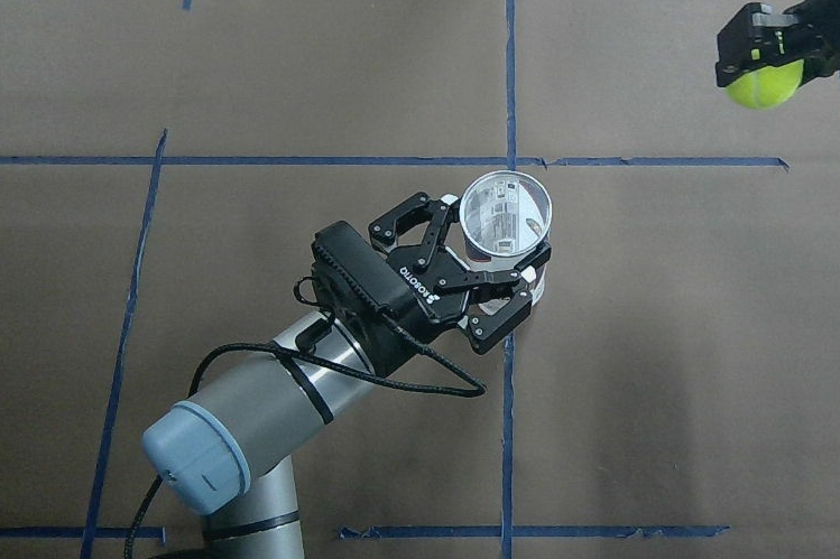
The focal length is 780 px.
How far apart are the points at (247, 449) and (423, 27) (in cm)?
59.6
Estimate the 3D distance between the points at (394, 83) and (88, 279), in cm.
39.9
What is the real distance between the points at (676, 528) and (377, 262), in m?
0.425
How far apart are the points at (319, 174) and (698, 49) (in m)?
0.474
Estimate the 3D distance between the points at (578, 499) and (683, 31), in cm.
56.9
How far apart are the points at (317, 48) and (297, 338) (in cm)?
49.9
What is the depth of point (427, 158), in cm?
89.7
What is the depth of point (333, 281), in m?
0.529
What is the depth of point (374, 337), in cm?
55.2
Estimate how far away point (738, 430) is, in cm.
79.2
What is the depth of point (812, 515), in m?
0.764
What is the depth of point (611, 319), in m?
0.830
